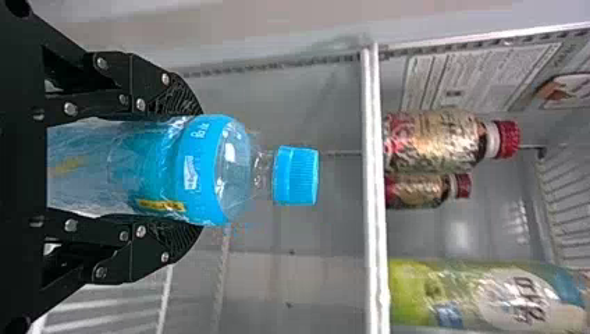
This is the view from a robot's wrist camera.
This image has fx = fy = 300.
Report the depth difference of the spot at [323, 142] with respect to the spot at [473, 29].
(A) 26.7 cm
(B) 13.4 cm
A

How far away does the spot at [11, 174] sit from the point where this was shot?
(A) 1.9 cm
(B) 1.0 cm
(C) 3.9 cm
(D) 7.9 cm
D

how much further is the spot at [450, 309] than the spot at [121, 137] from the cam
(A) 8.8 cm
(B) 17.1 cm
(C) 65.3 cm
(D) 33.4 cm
A

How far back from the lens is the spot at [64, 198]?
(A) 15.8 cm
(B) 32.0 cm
A

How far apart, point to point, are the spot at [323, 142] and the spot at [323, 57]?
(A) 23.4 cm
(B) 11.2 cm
A

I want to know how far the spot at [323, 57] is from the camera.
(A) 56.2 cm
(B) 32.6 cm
B

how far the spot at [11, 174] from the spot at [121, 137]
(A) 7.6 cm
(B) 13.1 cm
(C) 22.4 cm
A

